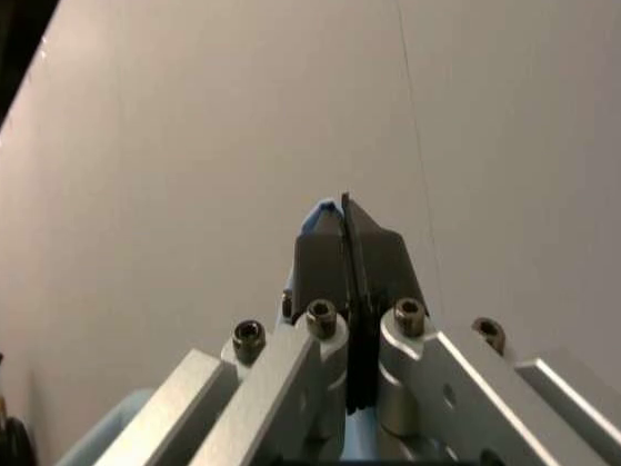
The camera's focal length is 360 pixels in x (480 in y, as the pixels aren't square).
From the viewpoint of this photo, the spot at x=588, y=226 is 48.2 cm away.
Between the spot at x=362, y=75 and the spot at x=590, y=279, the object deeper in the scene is the spot at x=362, y=75.
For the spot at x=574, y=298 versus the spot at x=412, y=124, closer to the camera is the spot at x=574, y=298.
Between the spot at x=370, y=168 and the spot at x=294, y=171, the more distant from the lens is the spot at x=294, y=171.
